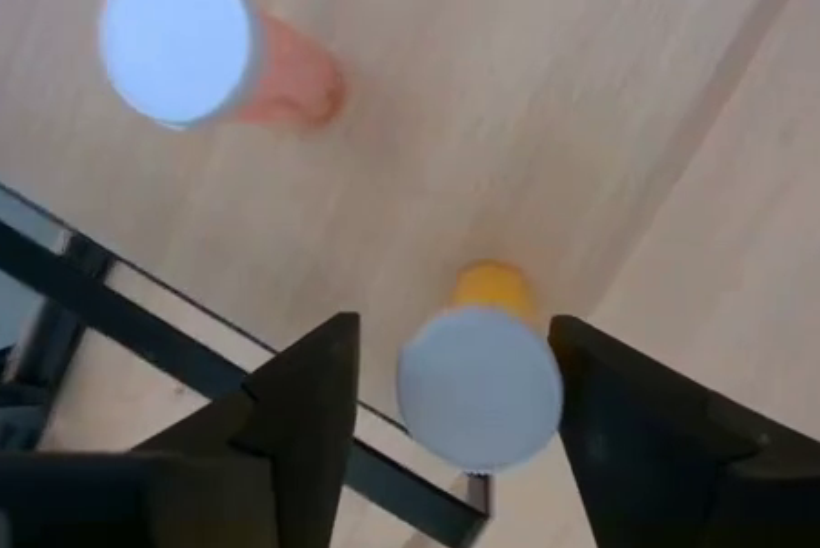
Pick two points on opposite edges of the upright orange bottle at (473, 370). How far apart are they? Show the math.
Actual size: about 2.2 cm
Opposite edges: (396, 396), (548, 346)
Size in pixels = sqrt((548 - 396)^2 + (396 - 346)^2) = 160 px
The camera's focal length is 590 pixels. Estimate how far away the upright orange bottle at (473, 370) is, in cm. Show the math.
Distance from the camera = focal length * actual size / size in pixels = 590 * 2.2 / 160 = 8.1 cm
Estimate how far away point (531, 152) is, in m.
0.153
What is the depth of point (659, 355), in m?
0.309
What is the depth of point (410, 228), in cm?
16.1
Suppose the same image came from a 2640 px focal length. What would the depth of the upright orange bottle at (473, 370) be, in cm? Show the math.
Distance from the camera = focal length * actual size / size in pixels = 2640 * 2.2 / 160 = 36.3 cm
